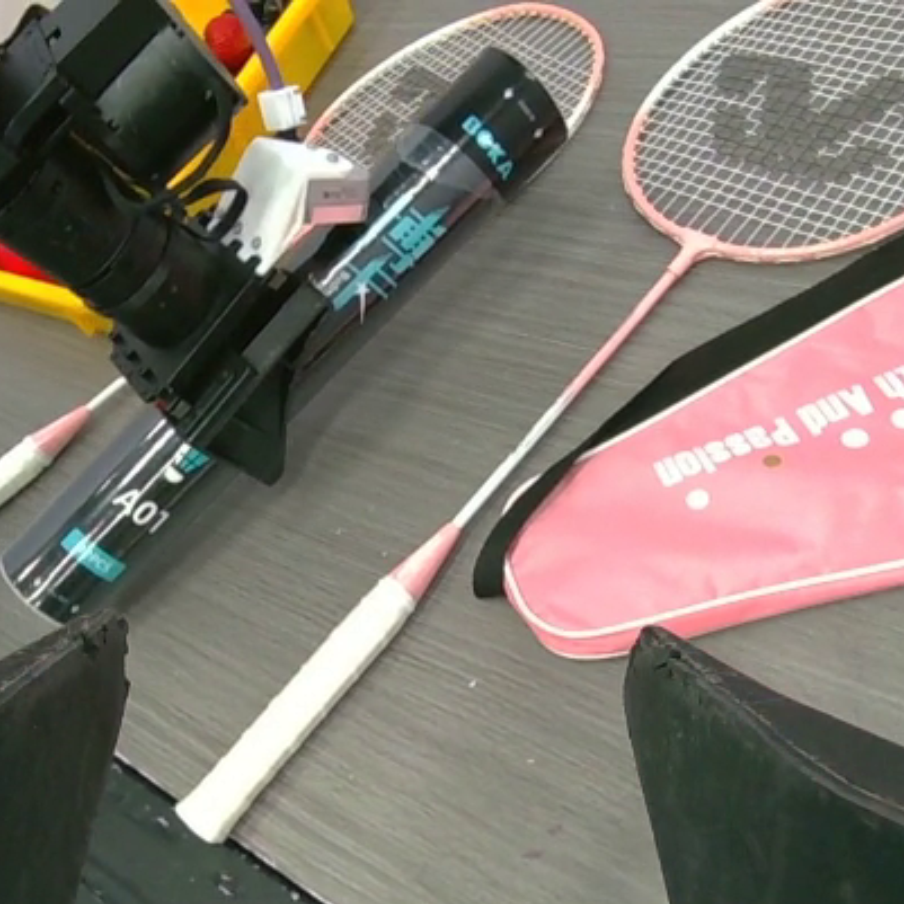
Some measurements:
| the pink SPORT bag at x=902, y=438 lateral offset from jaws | right by 9 inches |
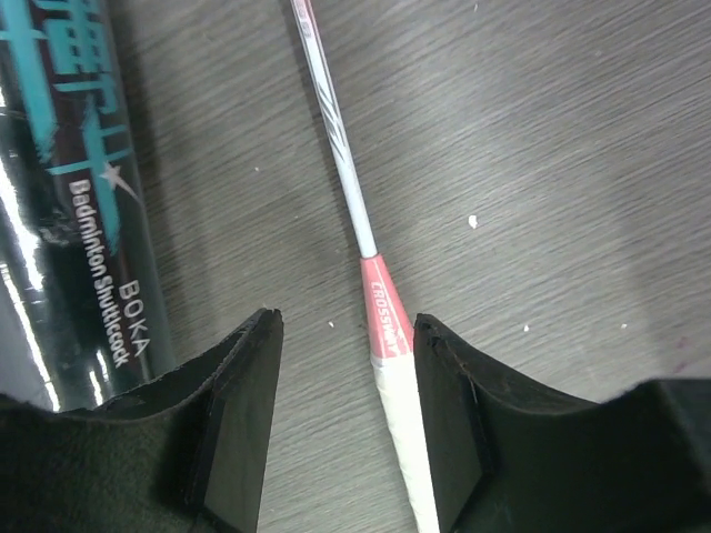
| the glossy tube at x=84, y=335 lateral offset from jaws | left by 3 inches |
